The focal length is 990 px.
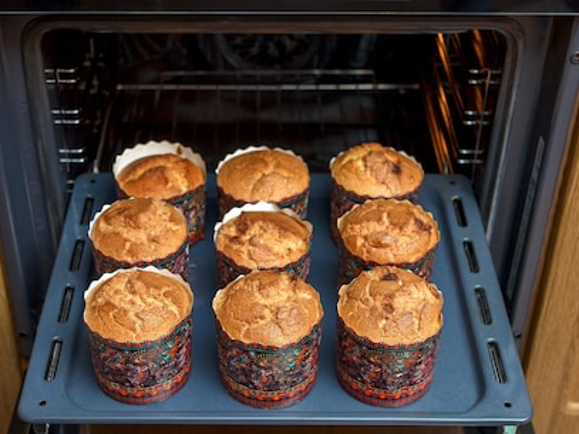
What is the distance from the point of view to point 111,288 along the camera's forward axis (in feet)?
4.16

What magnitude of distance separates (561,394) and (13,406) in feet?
3.04

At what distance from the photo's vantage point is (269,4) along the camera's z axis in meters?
1.22

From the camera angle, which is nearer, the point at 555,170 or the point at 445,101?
the point at 555,170

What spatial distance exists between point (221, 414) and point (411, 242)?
1.15 feet

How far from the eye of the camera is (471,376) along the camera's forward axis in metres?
1.32

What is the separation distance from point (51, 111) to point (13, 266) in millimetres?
247

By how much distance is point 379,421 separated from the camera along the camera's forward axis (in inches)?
49.4

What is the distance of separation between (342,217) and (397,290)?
0.21 metres

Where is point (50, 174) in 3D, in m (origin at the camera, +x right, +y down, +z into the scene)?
(-0.36, -0.06, 1.48)

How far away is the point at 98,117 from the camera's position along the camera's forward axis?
1.77 m

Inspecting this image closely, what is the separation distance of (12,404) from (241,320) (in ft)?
2.11

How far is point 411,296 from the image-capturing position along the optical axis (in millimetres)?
1253

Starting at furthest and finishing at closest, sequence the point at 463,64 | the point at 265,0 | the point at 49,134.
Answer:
the point at 463,64
the point at 49,134
the point at 265,0

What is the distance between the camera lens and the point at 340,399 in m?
1.27

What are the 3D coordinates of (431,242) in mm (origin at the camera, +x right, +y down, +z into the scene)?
(197, 35, 1371)

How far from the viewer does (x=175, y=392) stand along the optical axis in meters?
1.27

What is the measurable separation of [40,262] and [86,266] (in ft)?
0.46

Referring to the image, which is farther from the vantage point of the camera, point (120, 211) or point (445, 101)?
point (445, 101)

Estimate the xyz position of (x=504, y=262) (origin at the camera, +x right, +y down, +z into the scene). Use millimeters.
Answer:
(342, 73, 1584)

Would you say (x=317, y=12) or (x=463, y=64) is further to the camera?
(x=463, y=64)

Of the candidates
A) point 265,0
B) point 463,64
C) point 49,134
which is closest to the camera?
point 265,0

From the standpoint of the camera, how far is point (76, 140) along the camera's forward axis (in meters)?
1.63
